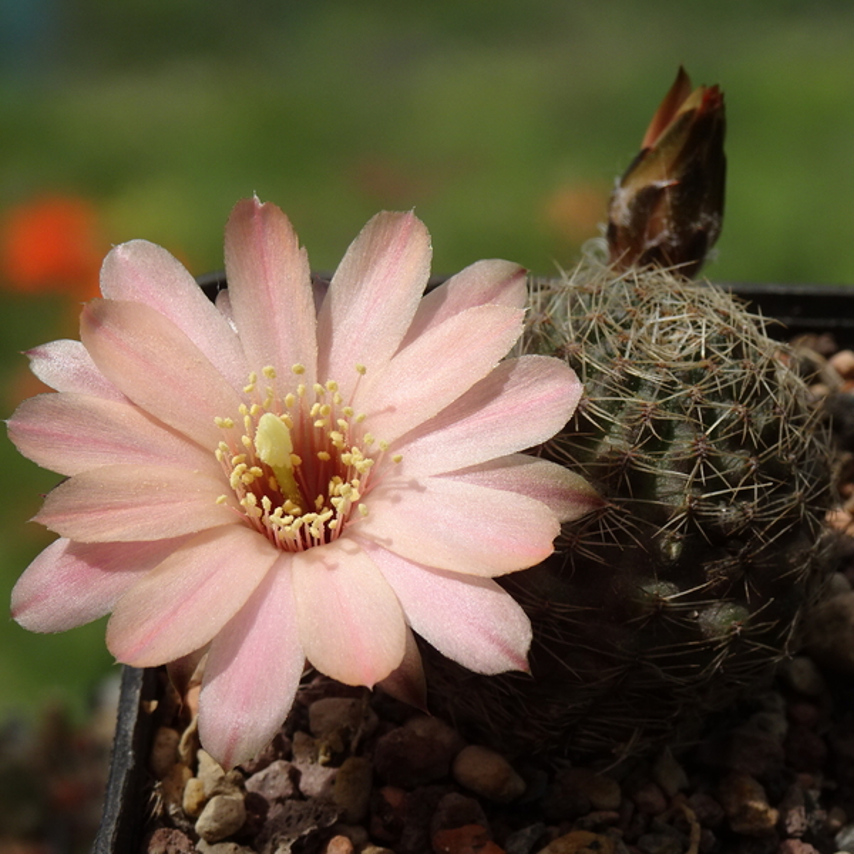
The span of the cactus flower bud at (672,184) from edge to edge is 8 mm.
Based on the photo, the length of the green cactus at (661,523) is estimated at 32 mm.
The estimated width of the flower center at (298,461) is 11 mm.
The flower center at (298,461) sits 111 mm from the camera.
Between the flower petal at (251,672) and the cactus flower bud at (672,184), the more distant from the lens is the cactus flower bud.
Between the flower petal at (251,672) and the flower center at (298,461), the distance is 18 mm.
